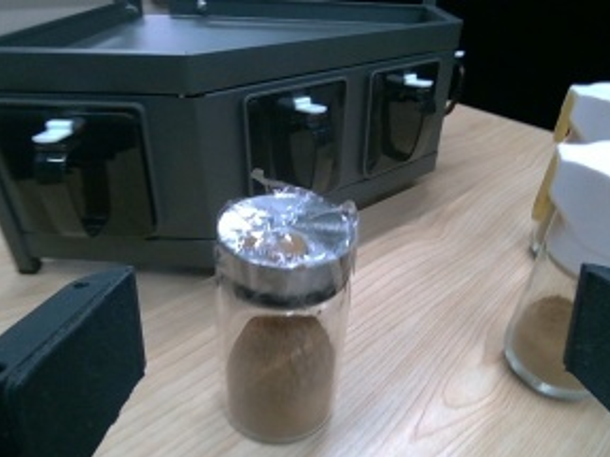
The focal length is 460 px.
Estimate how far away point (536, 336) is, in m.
0.253
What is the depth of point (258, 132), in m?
0.297
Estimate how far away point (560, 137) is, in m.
0.335
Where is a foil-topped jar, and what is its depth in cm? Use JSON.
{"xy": [285, 232], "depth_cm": 19.1}
